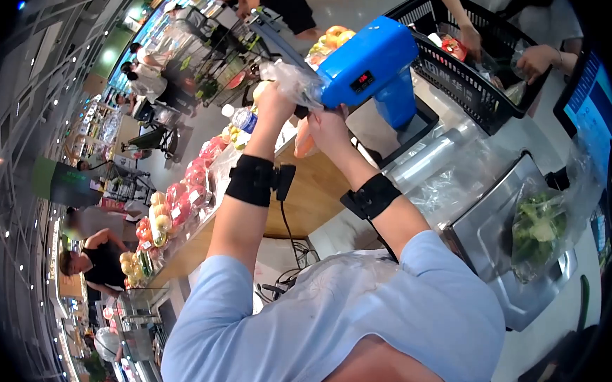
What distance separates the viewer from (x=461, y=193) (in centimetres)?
47.0

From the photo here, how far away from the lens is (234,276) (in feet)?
0.890

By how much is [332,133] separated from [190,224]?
2.600 feet

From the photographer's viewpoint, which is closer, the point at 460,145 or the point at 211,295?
the point at 211,295

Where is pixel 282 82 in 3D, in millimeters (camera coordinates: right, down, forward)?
(-40, -193, 348)

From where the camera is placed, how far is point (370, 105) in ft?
2.020

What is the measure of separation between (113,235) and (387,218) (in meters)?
2.327

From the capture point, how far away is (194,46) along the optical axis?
2.384 m

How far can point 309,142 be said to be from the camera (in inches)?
17.50

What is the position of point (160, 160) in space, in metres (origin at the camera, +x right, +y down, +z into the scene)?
(-3.116, -0.657, 3.850)

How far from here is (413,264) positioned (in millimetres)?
304

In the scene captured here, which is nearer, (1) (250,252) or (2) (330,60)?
(1) (250,252)

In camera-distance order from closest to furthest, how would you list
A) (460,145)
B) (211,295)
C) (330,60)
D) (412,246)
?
1. (211,295)
2. (412,246)
3. (330,60)
4. (460,145)

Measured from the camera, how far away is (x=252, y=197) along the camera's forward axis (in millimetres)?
354

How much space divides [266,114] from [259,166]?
94 mm

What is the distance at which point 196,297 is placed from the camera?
0.233 metres

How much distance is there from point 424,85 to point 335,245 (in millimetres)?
1215

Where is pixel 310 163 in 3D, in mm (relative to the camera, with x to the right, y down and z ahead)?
(17, -113, 869)

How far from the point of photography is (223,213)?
340 millimetres

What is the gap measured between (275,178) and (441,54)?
0.526m

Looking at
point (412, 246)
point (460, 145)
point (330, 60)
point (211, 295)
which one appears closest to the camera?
point (211, 295)

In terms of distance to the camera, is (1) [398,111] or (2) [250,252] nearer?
(2) [250,252]

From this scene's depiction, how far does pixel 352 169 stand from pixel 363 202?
70mm
